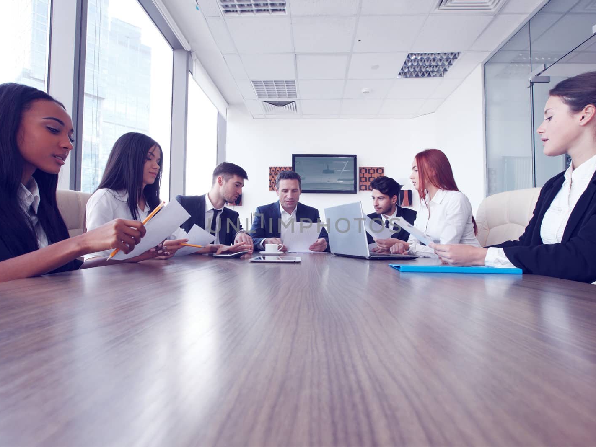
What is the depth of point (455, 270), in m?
0.89
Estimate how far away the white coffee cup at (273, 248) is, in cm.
169.2
